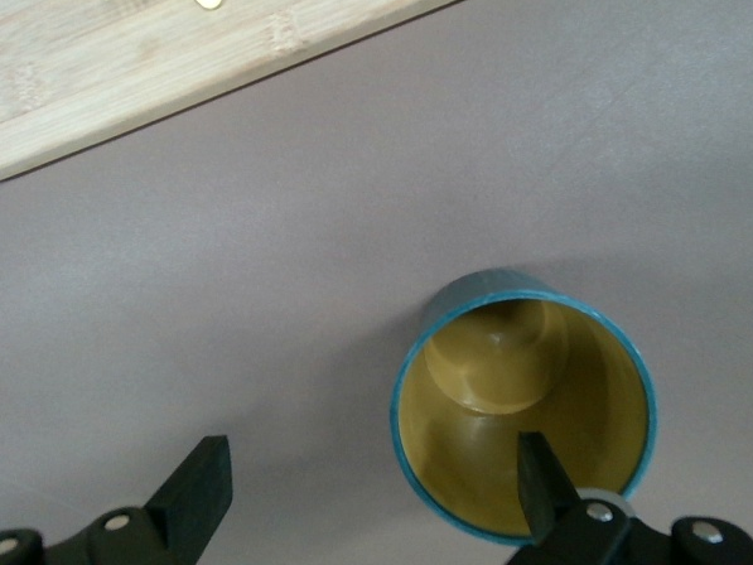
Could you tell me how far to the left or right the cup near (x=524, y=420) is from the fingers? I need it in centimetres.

right: 6.7

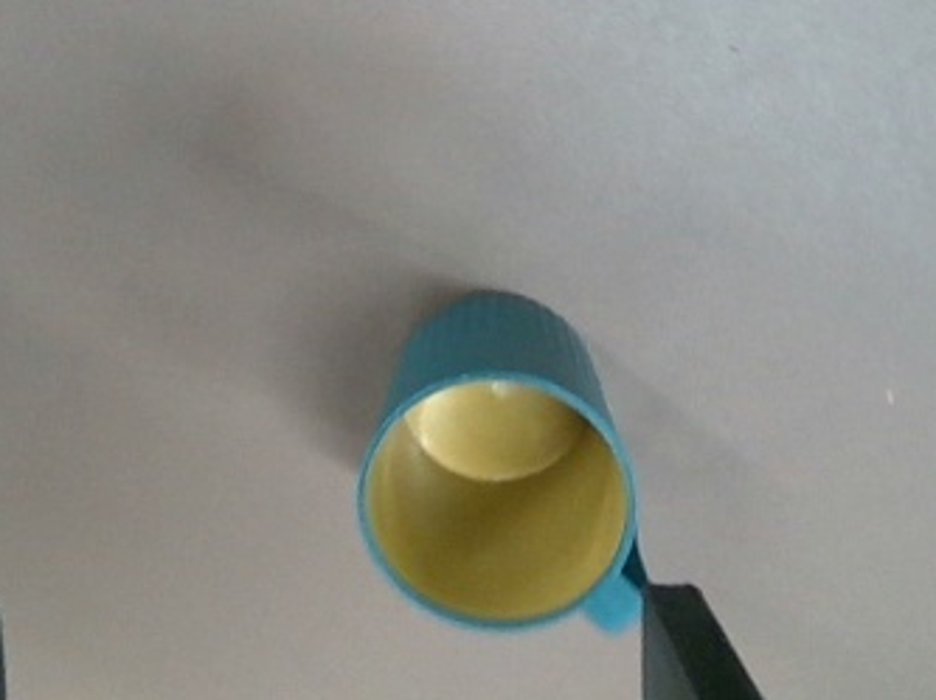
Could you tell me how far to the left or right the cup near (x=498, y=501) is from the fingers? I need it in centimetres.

right: 5.0

